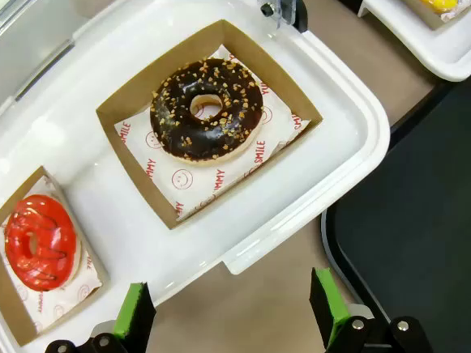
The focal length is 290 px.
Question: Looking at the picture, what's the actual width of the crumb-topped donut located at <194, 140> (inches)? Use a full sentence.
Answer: To grasp the crumb-topped donut located at <194, 140>, the gripper must open about 3.5in.

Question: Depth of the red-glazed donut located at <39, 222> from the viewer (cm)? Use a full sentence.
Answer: Looking through the camera, the red-glazed donut located at <39, 222> is about 23.2cm away.

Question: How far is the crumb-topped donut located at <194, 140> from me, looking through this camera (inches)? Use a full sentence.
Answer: The crumb-topped donut located at <194, 140> appears at a camera distance of 8.4in.

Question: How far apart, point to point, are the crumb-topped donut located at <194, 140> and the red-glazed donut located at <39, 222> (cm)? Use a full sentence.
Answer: The Euclidean distance from the crumb-topped donut located at <194, 140> to the red-glazed donut located at <39, 222> measures 15.7cm.

